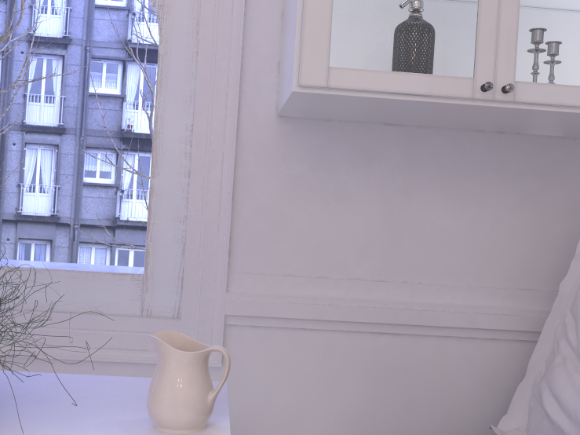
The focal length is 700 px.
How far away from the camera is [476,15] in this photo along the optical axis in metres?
1.43

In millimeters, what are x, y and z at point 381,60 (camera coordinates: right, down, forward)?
(184, -317, 1408)

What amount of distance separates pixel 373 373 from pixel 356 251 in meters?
0.32

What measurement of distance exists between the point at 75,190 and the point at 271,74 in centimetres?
355

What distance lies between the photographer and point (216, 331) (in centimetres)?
177

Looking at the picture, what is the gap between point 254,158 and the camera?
5.84ft

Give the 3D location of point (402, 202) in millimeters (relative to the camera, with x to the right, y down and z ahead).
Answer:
(291, -38, 1823)

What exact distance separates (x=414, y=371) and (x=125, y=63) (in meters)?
3.84

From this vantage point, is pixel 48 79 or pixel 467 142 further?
pixel 48 79

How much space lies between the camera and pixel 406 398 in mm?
1833

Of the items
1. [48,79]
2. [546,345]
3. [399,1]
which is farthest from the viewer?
[48,79]

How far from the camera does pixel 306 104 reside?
1.57 m

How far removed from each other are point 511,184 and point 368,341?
21.9 inches

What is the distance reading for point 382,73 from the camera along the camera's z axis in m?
1.41

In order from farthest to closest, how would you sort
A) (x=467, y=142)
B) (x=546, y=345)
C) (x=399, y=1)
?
(x=467, y=142), (x=546, y=345), (x=399, y=1)

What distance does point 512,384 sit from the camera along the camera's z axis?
6.11 feet

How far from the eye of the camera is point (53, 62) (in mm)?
4953

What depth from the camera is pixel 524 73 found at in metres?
1.44

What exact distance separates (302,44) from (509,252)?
843 millimetres

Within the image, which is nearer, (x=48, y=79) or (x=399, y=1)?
(x=399, y=1)

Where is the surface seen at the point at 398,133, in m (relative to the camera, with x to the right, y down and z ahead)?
(0.28, -0.22, 1.82)

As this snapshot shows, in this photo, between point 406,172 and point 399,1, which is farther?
point 406,172

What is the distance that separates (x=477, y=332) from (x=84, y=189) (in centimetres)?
376
